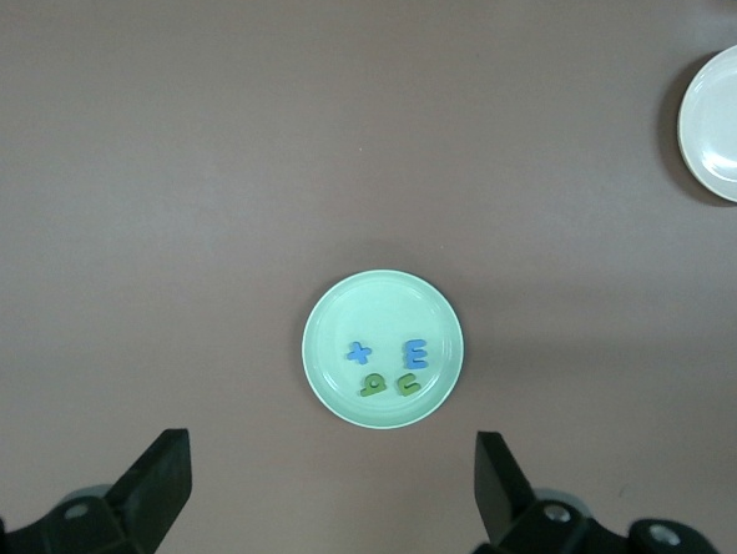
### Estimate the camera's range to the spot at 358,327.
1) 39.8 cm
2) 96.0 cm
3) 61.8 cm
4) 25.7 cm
3) 61.8 cm

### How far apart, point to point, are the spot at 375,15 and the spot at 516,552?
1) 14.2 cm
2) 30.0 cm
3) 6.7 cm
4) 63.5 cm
4) 63.5 cm

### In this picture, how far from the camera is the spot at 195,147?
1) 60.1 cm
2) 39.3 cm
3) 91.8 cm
1) 60.1 cm

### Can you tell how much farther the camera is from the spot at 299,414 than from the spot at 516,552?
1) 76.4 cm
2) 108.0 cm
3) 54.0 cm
3) 54.0 cm

